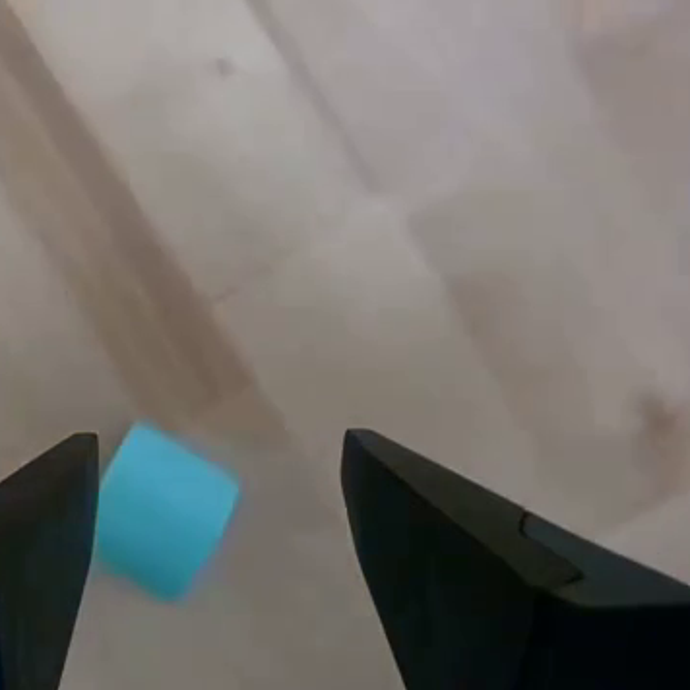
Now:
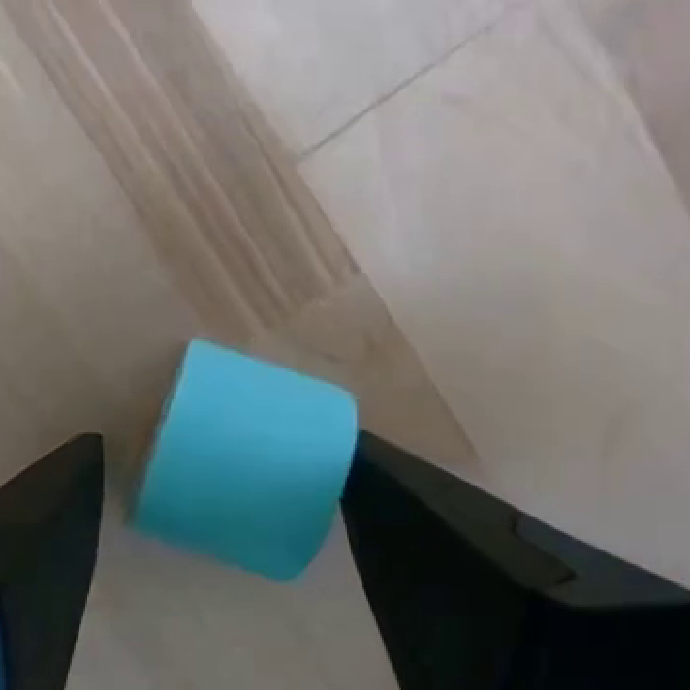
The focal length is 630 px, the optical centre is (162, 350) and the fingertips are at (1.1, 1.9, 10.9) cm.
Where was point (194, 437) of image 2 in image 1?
[126, 487]
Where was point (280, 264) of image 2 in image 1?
[197, 370]
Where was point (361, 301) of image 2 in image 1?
[255, 400]
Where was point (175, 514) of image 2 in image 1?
[112, 539]
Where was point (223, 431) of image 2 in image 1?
[146, 484]
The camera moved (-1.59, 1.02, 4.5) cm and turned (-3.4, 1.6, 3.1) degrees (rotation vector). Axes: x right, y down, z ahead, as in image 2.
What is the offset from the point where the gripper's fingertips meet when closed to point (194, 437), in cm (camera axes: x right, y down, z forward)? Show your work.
Match in image 1: (126, 487)
Lens distortion: small
Corrected for the turn = (126, 487) rotated by (3.4, -1.6, -3.1) degrees = (115, 451)
Parallax in x = 115 - 194 = -79 px
Pixels from centre = 115 - 162 = -47 px
Depth = (focal length × move right - pixels from centre × move ahead) / parallax = (630 × (-1.59) - (-47) × 4.5) / (-79) = (-1001.7 - (-211.5)) / (-79) = -790.2 / (-79) = 10.0 cm
Right of the camera = (x - centre x) × depth / focal length = (194 - 162) × 10.0 / 630 = 0.5 cm
Down from the camera = (y - centre y) × depth / focal length = (437 - 350) × 10.0 / 630 = 1.4 cm
Offset = (right, down, depth) - fingertips = (0.5, 1.4, 10.0) - (1.1, 1.9, 10.9) = (-0.6, -0.5, -0.9) cm
Between the fingers? yes
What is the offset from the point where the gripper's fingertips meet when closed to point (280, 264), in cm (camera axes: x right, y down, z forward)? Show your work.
Match in image 1: (197, 370)
Lens distortion: small
Corrected for the turn = (197, 370) rotated by (3.4, -1.6, -3.1) degrees = (179, 331)
Parallax in x = 179 - 280 = -101 px
Pixels from centre = 179 - 162 = 17 px
Depth = (focal length × move right - pixels from centre × move ahead) / parallax = (630 × (-1.59) - 17 × 4.5) / (-101) = (-1001.7 - 76.5) / (-101) = -1078.2 / (-101) = 10.7 cm
Right of the camera = (x - centre x) × depth / focal length = (280 - 162) × 10.7 / 630 = 2.0 cm
Down from the camera = (y - centre y) × depth / focal length = (264 - 350) × 10.7 / 630 = -1.5 cm
Offset = (right, down, depth) - fingertips = (2.0, -1.5, 10.7) - (1.1, 1.9, 10.9) = (0.9, -3.4, -0.2) cm
Between the fingers? no
